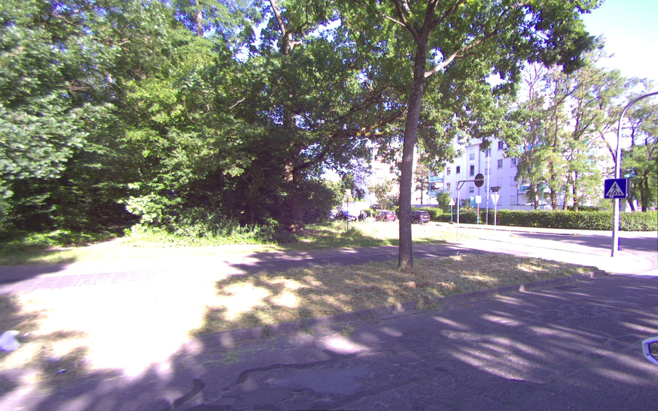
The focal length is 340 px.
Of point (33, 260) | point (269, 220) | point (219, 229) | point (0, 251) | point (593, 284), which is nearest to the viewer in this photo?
point (593, 284)

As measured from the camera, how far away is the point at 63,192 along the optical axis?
53.4 ft

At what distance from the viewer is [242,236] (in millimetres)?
13338

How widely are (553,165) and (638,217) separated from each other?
7587 millimetres

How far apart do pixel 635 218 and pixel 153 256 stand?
117ft

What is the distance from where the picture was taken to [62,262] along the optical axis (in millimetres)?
8019

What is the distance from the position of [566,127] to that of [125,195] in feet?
121

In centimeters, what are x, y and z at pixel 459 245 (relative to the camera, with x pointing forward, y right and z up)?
(1322, 502, -143)

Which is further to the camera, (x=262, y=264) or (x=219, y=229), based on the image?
(x=219, y=229)

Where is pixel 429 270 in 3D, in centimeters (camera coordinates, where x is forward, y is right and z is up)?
(756, 219, -135)

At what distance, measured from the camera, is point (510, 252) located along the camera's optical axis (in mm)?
10992

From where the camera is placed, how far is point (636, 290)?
6.80m

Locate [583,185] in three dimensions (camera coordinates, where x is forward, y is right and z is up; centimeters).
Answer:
(3130, 2335, 197)

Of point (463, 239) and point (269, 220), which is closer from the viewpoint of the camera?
point (269, 220)

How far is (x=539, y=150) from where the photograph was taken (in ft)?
109

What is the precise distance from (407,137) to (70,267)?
26.2ft

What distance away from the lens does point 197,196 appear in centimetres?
1751

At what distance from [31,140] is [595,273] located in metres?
15.7

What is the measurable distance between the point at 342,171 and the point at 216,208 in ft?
20.5

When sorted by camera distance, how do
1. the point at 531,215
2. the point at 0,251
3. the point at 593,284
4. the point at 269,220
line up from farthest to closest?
the point at 531,215 → the point at 269,220 → the point at 0,251 → the point at 593,284

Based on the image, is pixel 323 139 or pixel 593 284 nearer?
pixel 593 284

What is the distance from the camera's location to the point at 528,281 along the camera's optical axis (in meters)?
7.76

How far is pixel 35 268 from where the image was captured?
725 cm
